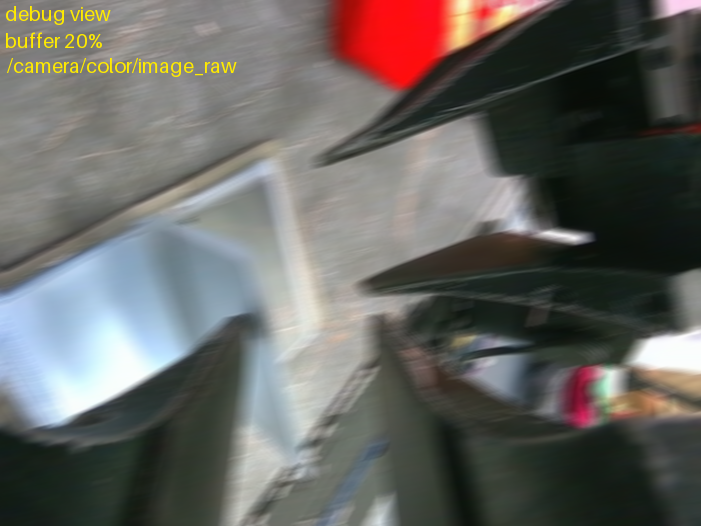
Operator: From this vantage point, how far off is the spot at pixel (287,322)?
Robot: Estimated at 9.1 inches.
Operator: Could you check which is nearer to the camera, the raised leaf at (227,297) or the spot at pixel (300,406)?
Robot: I'd say the raised leaf at (227,297).
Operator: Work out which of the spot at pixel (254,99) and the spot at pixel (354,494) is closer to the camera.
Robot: The nearer one is the spot at pixel (254,99).
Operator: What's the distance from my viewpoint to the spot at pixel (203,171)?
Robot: Estimated at 7.6 inches.
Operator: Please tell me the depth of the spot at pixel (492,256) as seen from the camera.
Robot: I'd say 8.0 inches.
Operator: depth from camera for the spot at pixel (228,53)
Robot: I'd estimate 7.8 inches.
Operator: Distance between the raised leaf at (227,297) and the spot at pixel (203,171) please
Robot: About 2.7 inches, straight-line.
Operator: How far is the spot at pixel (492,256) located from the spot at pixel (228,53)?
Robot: Around 5.5 inches, point to point.
